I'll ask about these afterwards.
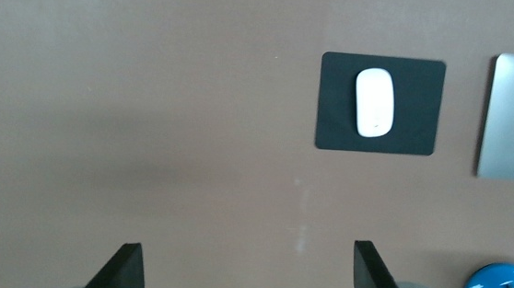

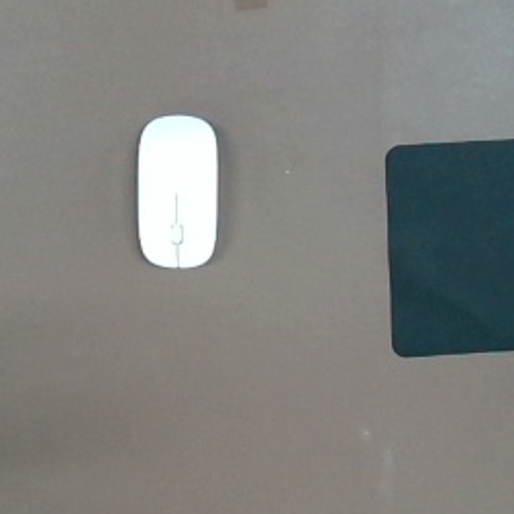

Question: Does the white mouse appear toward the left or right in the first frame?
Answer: right

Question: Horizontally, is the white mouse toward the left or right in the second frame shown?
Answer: left

